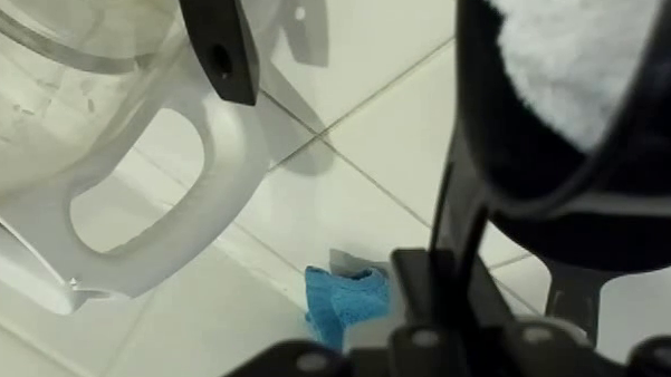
[request] Along the viewing direction, how far away is pixel (2, 371), in centimeters?
[reply] 41.5
[request] Which of these two is further from the camera: pixel (341, 157), pixel (16, 138)?
[reply] pixel (341, 157)
[request] quick q: pixel (559, 313) farther from cam than pixel (302, 364)? Write 1 for yes and 0 for no.
[reply] 1
[request] How far away does pixel (160, 92) sit from the point where this was shot, in centimeters?
[reply] 32.6
